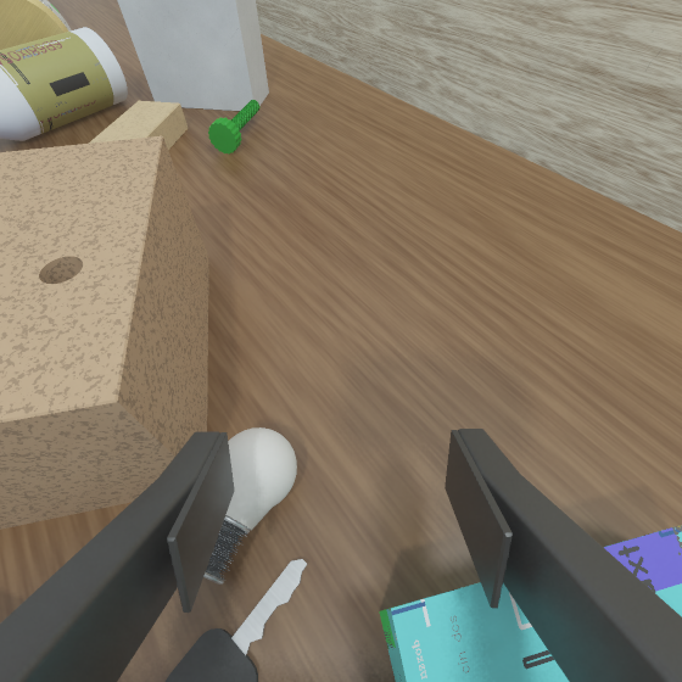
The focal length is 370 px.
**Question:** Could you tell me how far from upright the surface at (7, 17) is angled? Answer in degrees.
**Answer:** 0 deg

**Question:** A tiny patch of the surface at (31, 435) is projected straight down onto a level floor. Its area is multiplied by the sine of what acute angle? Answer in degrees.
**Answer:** 0 deg

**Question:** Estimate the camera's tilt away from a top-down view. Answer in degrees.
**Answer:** 37 deg

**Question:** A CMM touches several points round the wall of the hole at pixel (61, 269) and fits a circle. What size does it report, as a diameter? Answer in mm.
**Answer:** 13 mm

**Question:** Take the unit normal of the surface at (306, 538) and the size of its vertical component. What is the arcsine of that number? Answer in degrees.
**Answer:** 90 deg

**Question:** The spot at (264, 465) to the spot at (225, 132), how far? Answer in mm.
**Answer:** 270 mm

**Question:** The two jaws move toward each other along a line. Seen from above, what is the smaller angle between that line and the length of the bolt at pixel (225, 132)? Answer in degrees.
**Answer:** 74 deg

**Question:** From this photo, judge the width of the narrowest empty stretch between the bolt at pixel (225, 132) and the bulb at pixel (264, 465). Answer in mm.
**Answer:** 247 mm

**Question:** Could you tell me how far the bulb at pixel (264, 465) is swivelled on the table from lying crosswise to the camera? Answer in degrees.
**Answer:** 67 deg

